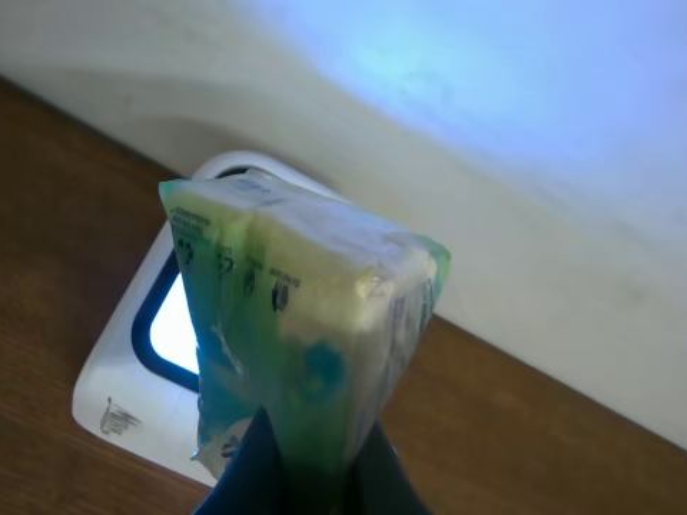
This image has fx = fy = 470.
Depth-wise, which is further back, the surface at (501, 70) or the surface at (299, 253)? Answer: I think the surface at (501, 70).
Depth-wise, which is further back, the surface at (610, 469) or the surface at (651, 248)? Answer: I think the surface at (610, 469).
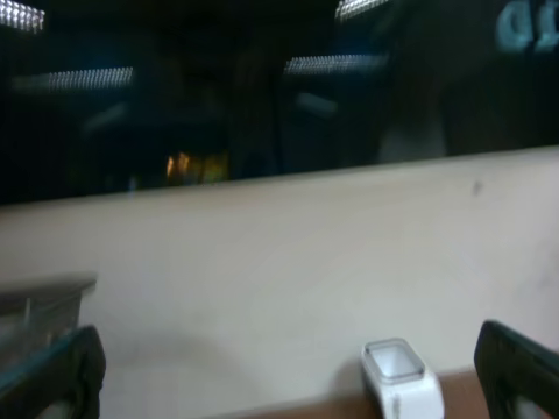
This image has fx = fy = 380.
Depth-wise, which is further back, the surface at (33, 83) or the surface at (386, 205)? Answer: I think the surface at (386, 205).
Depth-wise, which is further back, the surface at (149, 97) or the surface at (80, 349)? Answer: I think the surface at (149, 97).
